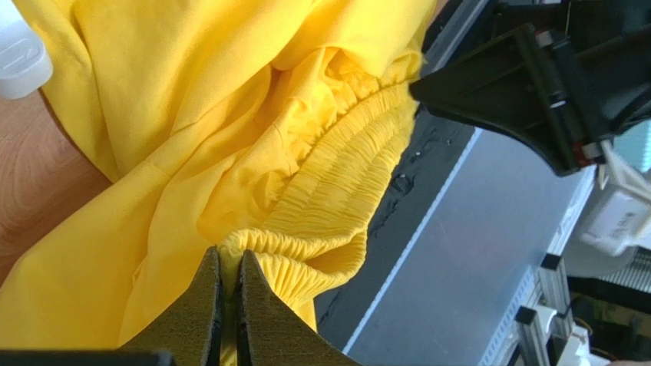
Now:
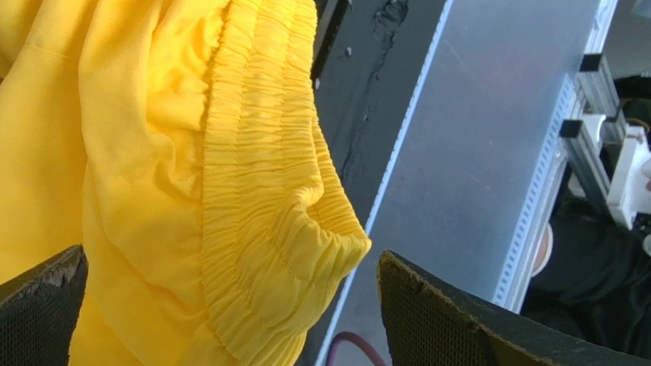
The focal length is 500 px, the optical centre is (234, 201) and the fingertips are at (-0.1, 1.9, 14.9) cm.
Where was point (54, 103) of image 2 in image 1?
[138, 207]
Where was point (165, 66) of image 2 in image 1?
[226, 201]
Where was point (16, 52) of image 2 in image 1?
[134, 163]
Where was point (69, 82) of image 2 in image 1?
[158, 194]
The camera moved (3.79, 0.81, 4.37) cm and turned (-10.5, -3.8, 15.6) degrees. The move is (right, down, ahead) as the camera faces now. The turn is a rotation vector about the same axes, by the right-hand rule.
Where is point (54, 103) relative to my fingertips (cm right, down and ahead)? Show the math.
Match in image 1: (138, 207)
Lens distortion: small
With the camera's turn undone = (138, 207) rotated by (10.5, 3.8, -15.6) degrees = (164, 137)
Disparity in x = 164 - 54 = 110 px
Pixels from centre = 164 - 234 = -70 px
Depth = (focal length * move right - pixels from centre * move ahead) / disparity = (500 * 3.79 - (-70) * 4.37) / 110 = (1895 - (-305.9)) / 110 = 2200.9 / 110 = 20.0 cm
Right of the camera = (x - centre x) * depth / focal length = (54 - 234) * 20.0 / 500 = -7.2 cm
Down from the camera = (y - centre y) * depth / focal length = (103 - 201) * 20.0 / 500 = -3.9 cm
From the fingertips = (right, down, depth) - fingertips = (-7.2, -3.9, 20.0) - (-0.1, 1.9, 14.9) = (-7.1, -5.8, 5.1) cm
If I closed now, would that point be between the fingertips? no
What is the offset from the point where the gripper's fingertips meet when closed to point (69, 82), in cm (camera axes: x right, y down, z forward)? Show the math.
Match in image 1: (158, 194)
Lens distortion: small
With the camera's turn undone = (158, 194) rotated by (10.5, 3.8, -15.6) degrees = (179, 119)
Disparity in x = 179 - 69 = 110 px
Pixels from centre = 179 - 234 = -55 px
Depth = (focal length * move right - pixels from centre * move ahead) / disparity = (500 * 3.79 - (-55) * 4.37) / 110 = (1895 - (-240.35)) / 110 = 2135.35 / 110 = 19.4 cm
Right of the camera = (x - centre x) * depth / focal length = (69 - 234) * 19.4 / 500 = -6.4 cm
Down from the camera = (y - centre y) * depth / focal length = (82 - 201) * 19.4 / 500 = -4.6 cm
From the fingertips = (right, down, depth) - fingertips = (-6.4, -4.6, 19.4) - (-0.1, 1.9, 14.9) = (-6.3, -6.5, 4.5) cm
If I closed now, would that point be between the fingertips? no
